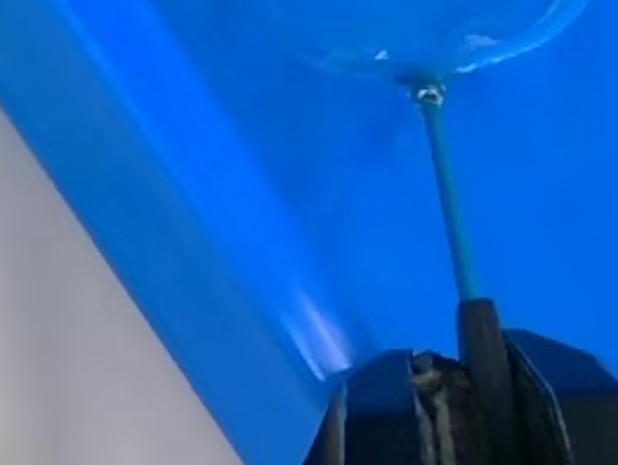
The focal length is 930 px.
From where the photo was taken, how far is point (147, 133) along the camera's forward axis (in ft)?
0.365

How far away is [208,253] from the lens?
0.113 metres

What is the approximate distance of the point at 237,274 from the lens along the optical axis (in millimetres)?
109

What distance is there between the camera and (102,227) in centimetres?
16.7

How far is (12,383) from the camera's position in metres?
0.167

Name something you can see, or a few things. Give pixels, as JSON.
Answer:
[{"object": "net", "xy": [430, 17]}]

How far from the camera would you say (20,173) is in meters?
0.180

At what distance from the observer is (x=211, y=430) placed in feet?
0.573

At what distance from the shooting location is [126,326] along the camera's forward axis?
17.6 centimetres
